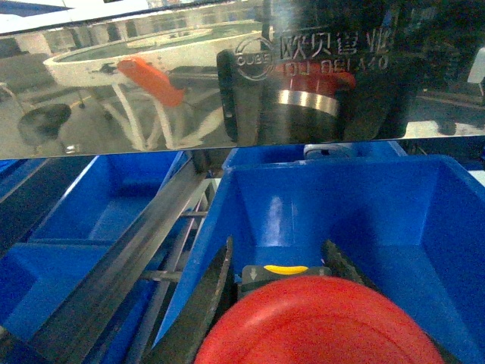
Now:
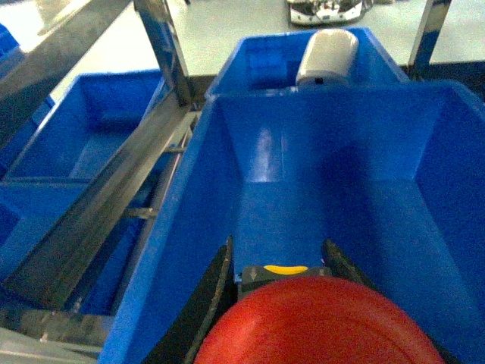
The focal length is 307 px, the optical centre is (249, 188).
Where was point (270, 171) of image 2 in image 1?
[282, 236]
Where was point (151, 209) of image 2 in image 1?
[165, 272]
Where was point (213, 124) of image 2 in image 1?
[230, 193]
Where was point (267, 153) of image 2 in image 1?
[278, 219]
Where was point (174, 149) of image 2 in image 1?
[190, 213]
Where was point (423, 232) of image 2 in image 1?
[434, 297]
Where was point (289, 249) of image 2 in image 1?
hidden
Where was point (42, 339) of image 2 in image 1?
out of view
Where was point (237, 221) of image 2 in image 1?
hidden
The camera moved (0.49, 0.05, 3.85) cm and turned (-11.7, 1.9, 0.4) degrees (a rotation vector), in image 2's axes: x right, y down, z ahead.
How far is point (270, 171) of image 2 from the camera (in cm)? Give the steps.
In image 1: (282, 236)
Lens distortion: small
Without the rotation = (282, 236) rotated by (11.7, -1.9, -0.4) degrees = (272, 173)
Shift in x = 272 − 270 = 2 px, too small to triangulate
Depth ≈ 54.8 cm
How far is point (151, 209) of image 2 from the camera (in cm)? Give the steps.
In image 1: (165, 272)
Lens distortion: small
Without the rotation = (165, 272) rotated by (11.7, -1.9, -0.4) degrees = (157, 208)
Shift in x = 157 − 151 = 6 px, too small to triangulate
Depth ≈ 61.5 cm
